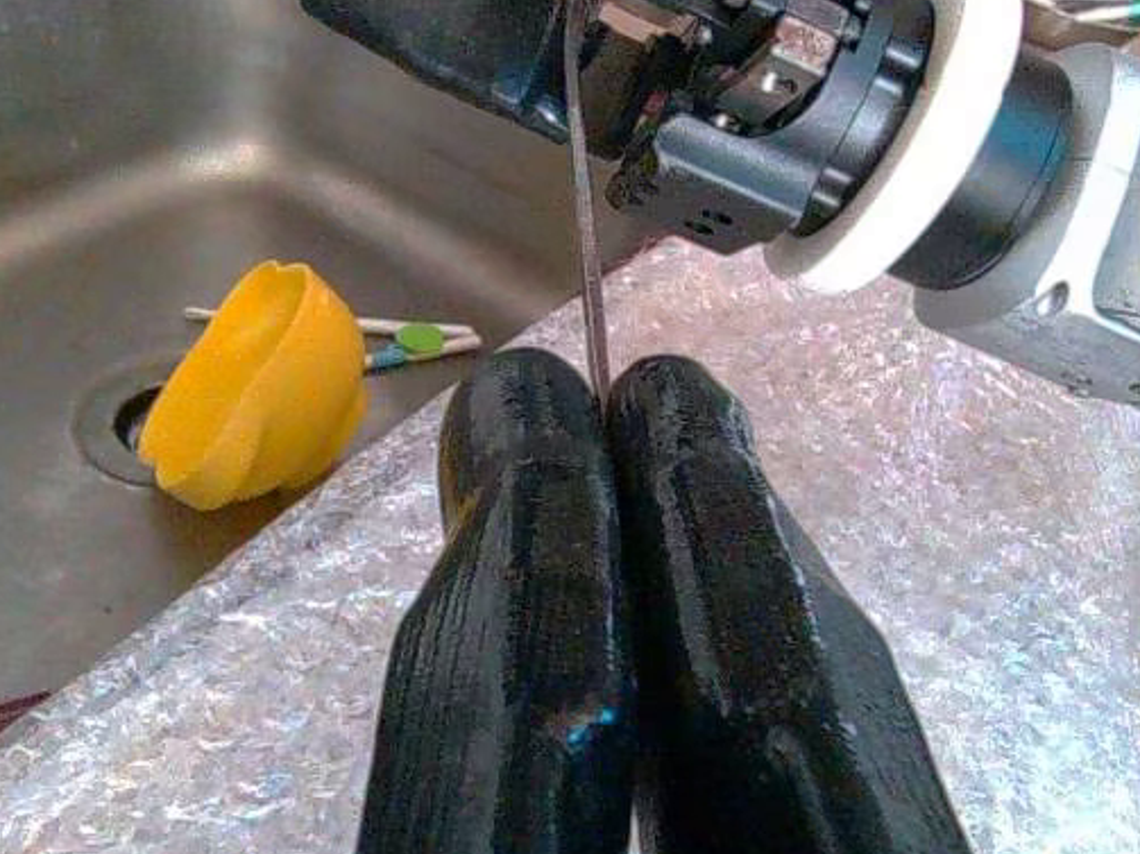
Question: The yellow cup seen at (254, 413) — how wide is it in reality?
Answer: The true width of the yellow cup seen at (254, 413) is 10.6 centimetres.

